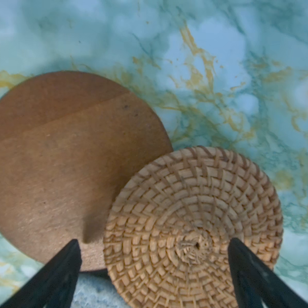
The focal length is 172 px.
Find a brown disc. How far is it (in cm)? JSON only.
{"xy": [64, 171], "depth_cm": 9.7}
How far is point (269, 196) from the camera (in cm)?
9.9
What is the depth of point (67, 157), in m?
0.10
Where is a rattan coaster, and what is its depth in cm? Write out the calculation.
Location: (192, 213)
Edges: (105, 226), (282, 226)
Size in the image = 282 − 105 = 177 px
True size ≈ 10.3 cm
Distance = focal length × true size / size in the image = 172 × 10.3 / 177 = 10.0 cm
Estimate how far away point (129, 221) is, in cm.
9.4
